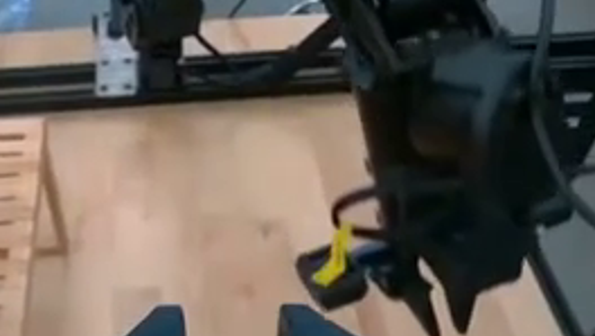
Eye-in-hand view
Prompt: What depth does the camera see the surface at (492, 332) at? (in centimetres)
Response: About 72.4 centimetres.

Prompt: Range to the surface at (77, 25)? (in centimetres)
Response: About 258.7 centimetres.

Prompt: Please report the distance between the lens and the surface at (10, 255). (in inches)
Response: About 20.7 inches.

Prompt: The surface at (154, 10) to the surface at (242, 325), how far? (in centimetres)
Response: About 37.0 centimetres.

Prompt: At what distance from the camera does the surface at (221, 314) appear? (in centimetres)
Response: About 70.5 centimetres.

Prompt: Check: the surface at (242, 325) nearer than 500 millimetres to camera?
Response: No.

